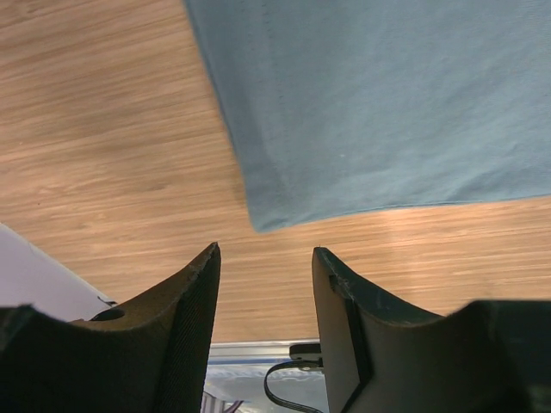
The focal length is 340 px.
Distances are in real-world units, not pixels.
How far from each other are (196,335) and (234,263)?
5.64 inches

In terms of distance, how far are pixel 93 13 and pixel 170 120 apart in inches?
1.79

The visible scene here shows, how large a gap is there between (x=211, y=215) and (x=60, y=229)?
10.3 cm

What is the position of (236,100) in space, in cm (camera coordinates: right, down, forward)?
(-1.6, -4.3, 13.5)

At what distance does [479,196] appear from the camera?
16.8cm

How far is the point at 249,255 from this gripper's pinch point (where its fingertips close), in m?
0.081

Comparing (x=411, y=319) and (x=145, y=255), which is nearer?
(x=411, y=319)

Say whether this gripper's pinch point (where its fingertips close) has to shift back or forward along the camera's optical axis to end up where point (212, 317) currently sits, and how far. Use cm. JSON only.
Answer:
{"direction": "back", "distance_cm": 2.9}

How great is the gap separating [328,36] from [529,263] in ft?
0.677

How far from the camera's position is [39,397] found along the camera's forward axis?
36 mm

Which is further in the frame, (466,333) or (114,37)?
(114,37)

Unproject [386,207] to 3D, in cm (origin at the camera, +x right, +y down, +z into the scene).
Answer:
(5.9, 0.0, 18.1)

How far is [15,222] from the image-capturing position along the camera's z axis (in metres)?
0.210

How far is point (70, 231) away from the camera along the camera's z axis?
0.215 m

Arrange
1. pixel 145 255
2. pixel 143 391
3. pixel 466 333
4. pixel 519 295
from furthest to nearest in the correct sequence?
pixel 519 295 → pixel 145 255 → pixel 143 391 → pixel 466 333

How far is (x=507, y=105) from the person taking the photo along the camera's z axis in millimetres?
131

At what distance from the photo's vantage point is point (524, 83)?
0.404 ft

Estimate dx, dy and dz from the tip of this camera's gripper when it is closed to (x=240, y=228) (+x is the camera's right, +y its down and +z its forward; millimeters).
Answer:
(-18, -6, 55)

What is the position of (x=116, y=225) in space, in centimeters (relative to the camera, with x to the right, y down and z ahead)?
(-9.9, 1.1, 20.8)

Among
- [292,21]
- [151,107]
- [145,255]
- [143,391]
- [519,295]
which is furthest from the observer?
[519,295]

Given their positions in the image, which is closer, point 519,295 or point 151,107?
point 151,107

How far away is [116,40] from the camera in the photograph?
0.118 metres

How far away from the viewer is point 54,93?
136 millimetres

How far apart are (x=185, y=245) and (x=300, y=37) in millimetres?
152

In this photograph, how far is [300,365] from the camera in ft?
1.229

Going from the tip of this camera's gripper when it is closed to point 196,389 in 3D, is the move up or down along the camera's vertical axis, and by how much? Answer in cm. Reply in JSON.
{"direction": "down", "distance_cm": 3.3}

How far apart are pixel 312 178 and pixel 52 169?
13.3 cm
